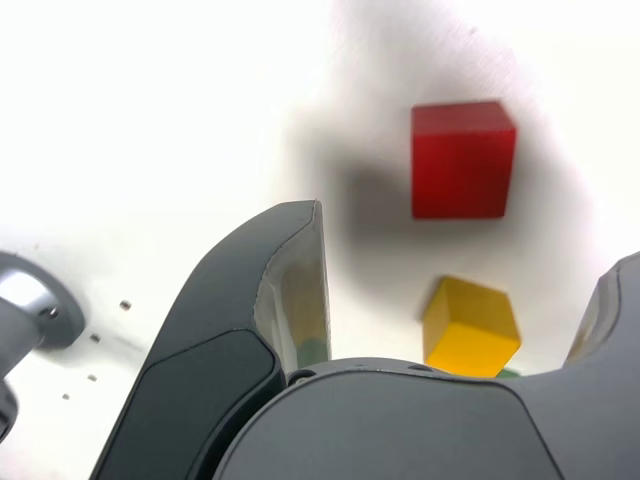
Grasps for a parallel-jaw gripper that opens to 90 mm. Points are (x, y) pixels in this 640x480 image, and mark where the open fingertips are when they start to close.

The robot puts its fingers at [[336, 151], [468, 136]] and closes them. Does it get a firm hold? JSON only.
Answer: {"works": false, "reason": "finger_hits_object"}

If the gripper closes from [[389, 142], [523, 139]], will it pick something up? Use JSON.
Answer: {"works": true}

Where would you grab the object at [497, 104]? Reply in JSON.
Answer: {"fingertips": [[386, 155], [524, 148]]}

